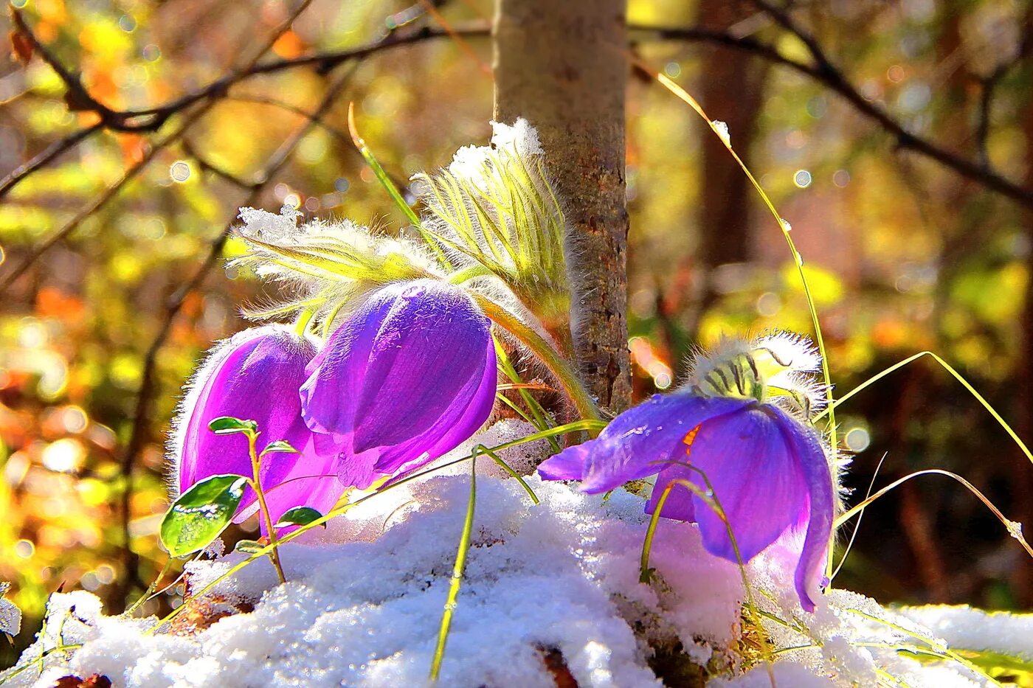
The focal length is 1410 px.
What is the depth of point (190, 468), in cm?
29.7
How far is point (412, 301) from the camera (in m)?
0.284
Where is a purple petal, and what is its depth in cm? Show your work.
Position in the image: (637, 441)
Edge pixels: (547, 478), (751, 400)
Apparent size = √((751 − 547)² + (478 − 400)²) = 218 px
Real size ≈ 4.1 cm
Depth = focal length × real size / apparent size = 1410 × 4.1 / 218 = 26.5 cm
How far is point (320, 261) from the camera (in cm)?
30.0
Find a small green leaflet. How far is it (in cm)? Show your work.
Position in the image: (201, 513)
Edge pixels: (165, 548), (240, 476)
Apparent size = √((240 − 165)² + (548 − 476)²) = 104 px
Real size ≈ 1.9 cm
Depth = focal length × real size / apparent size = 1410 × 1.9 / 104 = 25.8 cm
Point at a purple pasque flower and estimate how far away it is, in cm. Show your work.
Position in the image: (733, 463)
Edge pixels: (609, 425), (834, 506)
Apparent size = √((834 − 609)² + (506 − 425)²) = 239 px
Real size ≈ 4.5 cm
Depth = focal length × real size / apparent size = 1410 × 4.5 / 239 = 26.5 cm
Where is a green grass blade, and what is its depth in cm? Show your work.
Position in the image: (456, 571)
Edge pixels: (435, 679), (474, 450)
Apparent size = √((474 − 435)² + (679 − 450)²) = 232 px
Real size ≈ 4.1 cm
Depth = focal length × real size / apparent size = 1410 × 4.1 / 232 = 24.9 cm
